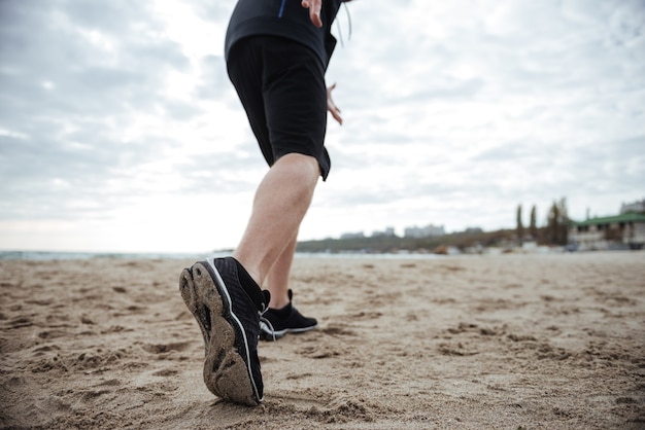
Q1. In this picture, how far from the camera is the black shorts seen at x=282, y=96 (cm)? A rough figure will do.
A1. 100

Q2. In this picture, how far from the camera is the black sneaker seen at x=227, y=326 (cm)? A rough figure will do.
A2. 81

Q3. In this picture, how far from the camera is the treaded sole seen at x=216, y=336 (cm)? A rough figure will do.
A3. 81

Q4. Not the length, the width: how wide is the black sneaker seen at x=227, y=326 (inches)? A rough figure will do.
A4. 4

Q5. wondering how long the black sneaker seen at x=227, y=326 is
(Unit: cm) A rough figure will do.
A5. 28

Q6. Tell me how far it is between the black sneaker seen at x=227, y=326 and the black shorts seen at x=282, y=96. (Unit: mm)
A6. 521

